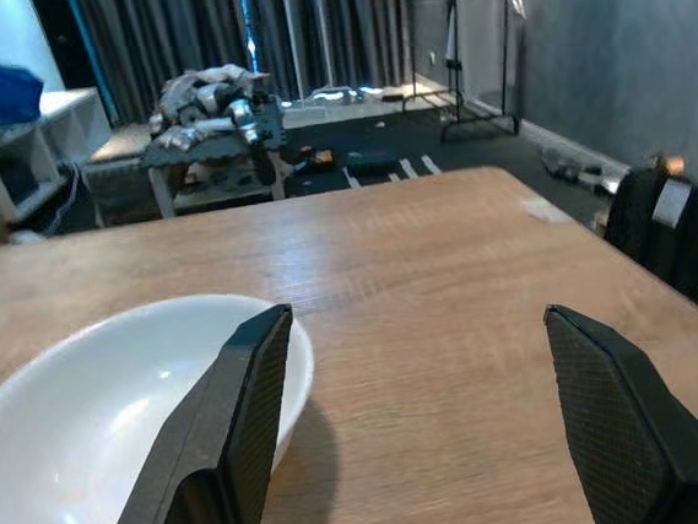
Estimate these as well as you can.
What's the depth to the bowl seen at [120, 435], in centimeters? Maybe 25.6 centimeters.
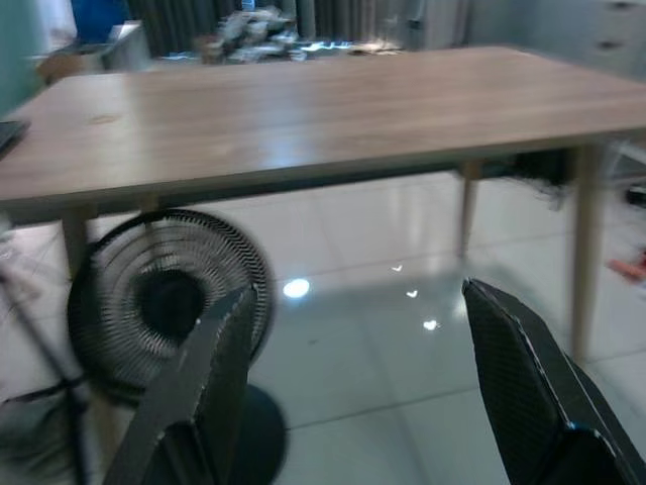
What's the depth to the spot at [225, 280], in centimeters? Maybe 58.2 centimeters.
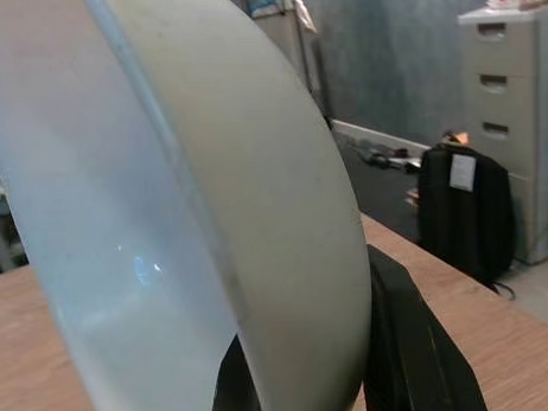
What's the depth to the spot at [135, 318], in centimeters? Maybe 18.1 centimeters.
